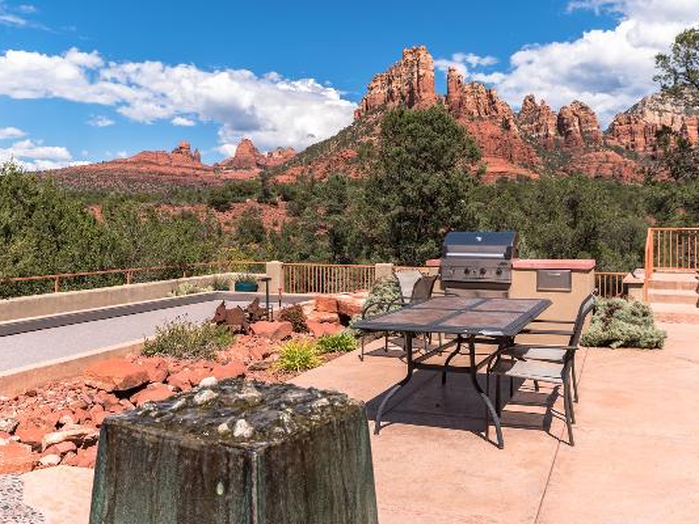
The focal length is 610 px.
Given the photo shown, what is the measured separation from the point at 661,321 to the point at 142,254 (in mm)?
14031

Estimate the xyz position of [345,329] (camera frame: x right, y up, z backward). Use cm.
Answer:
(-7, -115, -1041)

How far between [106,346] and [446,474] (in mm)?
6617

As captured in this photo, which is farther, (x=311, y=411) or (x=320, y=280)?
(x=320, y=280)

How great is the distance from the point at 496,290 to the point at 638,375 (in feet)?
8.79

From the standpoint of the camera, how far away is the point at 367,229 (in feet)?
94.1

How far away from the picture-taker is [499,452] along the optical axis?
4.52 meters

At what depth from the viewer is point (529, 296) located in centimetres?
917

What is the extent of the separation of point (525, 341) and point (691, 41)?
20.9m

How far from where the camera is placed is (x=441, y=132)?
27.4 meters

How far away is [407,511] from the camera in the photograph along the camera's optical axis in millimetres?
3532

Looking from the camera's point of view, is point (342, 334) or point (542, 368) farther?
point (342, 334)

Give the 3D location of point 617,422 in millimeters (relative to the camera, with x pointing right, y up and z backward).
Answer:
(2294, -1377, -5260)

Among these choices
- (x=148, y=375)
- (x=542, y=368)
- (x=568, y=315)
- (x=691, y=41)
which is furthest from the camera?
(x=691, y=41)

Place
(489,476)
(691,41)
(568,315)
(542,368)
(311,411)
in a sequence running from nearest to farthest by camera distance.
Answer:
(311,411) → (489,476) → (542,368) → (568,315) → (691,41)

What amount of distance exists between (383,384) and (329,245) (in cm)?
2681

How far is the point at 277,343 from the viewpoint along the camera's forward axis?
9.80 metres

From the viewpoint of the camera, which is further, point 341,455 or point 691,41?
point 691,41

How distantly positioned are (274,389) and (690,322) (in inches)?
444

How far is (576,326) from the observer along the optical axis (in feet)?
15.6

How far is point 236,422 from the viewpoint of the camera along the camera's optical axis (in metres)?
1.44

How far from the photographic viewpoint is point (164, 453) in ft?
4.77

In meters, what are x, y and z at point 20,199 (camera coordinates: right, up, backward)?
(-10.12, 1.92, -18.71)
